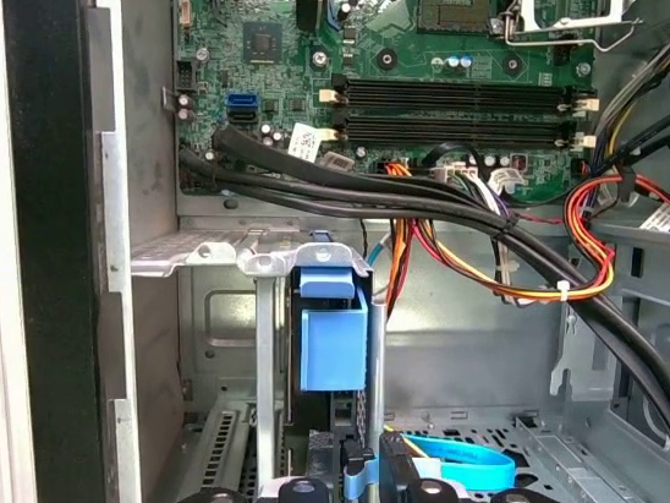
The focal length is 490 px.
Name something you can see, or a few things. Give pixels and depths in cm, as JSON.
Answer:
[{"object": "disk", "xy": [333, 343], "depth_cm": 15.3}]

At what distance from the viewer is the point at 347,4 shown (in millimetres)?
263

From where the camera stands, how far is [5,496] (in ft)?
0.432

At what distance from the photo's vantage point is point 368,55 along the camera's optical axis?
0.909 ft

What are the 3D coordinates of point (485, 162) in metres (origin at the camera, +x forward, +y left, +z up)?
(0.280, -0.087, 0.052)

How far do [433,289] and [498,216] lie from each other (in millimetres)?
96

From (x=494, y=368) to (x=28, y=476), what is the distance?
0.277 metres

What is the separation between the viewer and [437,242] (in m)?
0.233

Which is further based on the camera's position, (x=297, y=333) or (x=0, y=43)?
(x=297, y=333)

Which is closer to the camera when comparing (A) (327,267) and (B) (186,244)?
(A) (327,267)

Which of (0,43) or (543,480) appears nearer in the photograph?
(0,43)

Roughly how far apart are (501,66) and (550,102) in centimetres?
3.6

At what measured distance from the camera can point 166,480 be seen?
231mm

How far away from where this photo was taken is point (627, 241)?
10.23 inches

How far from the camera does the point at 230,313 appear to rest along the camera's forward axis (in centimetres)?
30.6

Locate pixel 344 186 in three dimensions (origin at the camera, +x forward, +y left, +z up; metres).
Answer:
(0.219, -0.004, 0.029)

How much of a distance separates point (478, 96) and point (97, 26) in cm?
21.6

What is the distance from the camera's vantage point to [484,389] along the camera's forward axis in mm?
330
